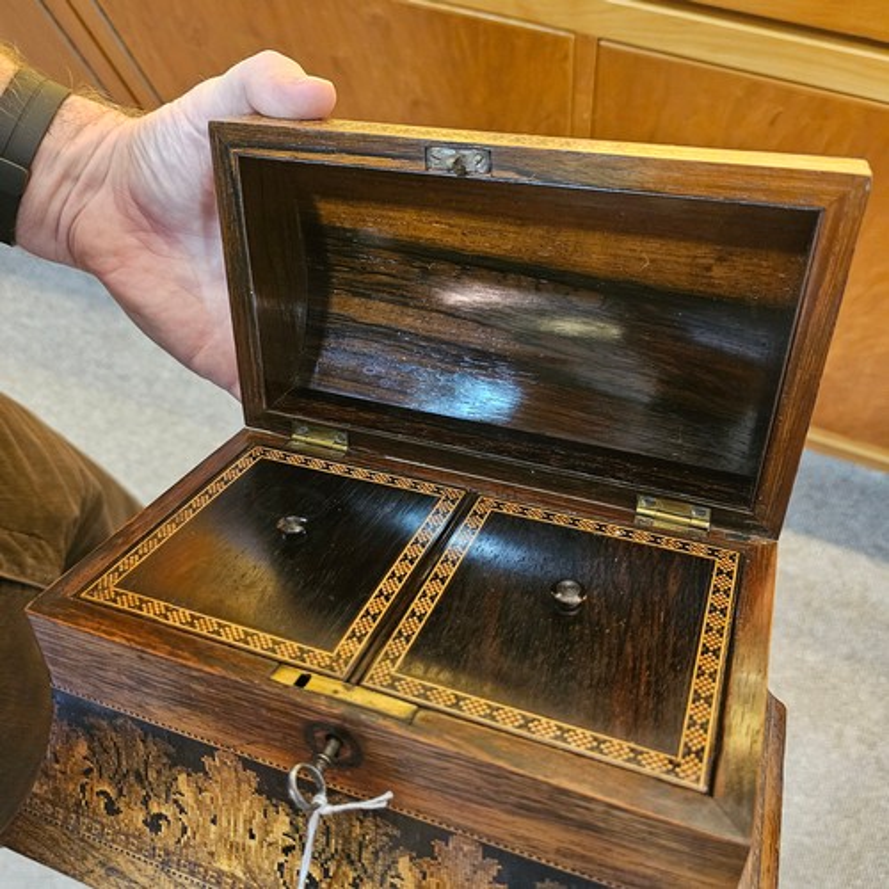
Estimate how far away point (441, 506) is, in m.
0.275
